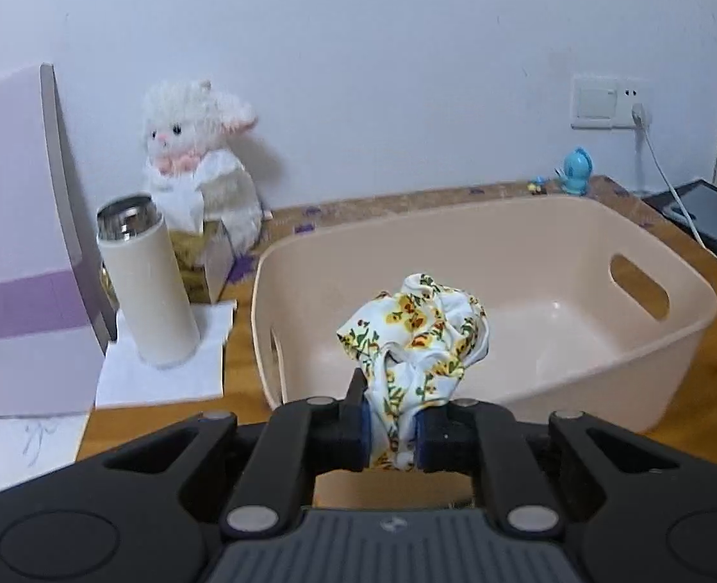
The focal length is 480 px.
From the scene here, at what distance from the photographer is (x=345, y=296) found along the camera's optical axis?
1.342 feet

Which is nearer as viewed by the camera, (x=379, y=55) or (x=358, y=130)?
(x=379, y=55)

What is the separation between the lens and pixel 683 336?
23.4 centimetres

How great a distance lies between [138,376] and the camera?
42.3cm

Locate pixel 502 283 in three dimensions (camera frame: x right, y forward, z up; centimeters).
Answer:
(13.5, 43.4, 0.7)

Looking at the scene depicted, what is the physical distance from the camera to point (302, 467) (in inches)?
3.07

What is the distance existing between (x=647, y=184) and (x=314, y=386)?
2.497 feet

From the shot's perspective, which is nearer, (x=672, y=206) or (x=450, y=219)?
(x=450, y=219)

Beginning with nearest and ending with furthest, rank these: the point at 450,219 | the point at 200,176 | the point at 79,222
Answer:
the point at 450,219
the point at 200,176
the point at 79,222

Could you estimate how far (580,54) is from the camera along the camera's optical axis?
0.635m

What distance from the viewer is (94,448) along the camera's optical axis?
354mm

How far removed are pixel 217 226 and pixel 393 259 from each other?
247 mm

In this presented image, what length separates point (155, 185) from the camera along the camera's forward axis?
1.782ft

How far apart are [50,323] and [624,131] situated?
1.013m

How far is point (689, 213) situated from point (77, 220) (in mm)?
1010

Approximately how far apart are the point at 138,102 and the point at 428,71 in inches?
16.72

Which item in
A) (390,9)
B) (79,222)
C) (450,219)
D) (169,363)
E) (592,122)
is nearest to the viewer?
(450,219)

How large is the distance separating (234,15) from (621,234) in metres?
0.546

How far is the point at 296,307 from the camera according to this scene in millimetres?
397

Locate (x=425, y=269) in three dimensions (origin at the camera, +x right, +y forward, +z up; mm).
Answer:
(58, 412, 19)

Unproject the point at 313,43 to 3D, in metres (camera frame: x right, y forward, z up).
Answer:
(-0.067, 0.590, 0.337)

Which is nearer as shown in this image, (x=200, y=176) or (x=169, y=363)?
(x=169, y=363)

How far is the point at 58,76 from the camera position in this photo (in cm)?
54.7
